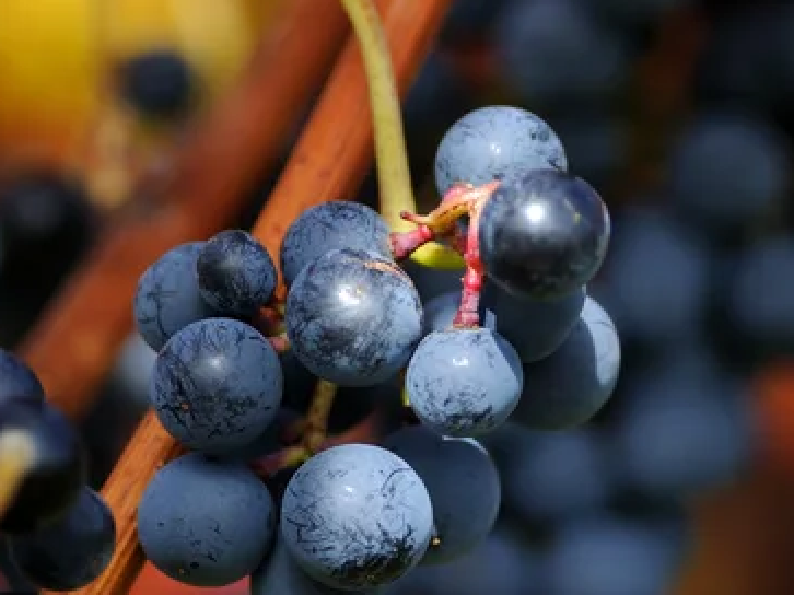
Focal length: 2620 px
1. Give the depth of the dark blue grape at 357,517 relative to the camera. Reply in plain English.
Its depth is about 224mm.
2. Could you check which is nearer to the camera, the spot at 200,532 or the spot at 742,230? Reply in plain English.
The spot at 200,532 is the nearer one.
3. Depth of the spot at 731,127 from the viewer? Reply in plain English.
It's 333mm away.
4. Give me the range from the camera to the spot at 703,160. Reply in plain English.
The depth is 331mm.
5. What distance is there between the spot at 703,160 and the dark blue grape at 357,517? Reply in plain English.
approx 118mm
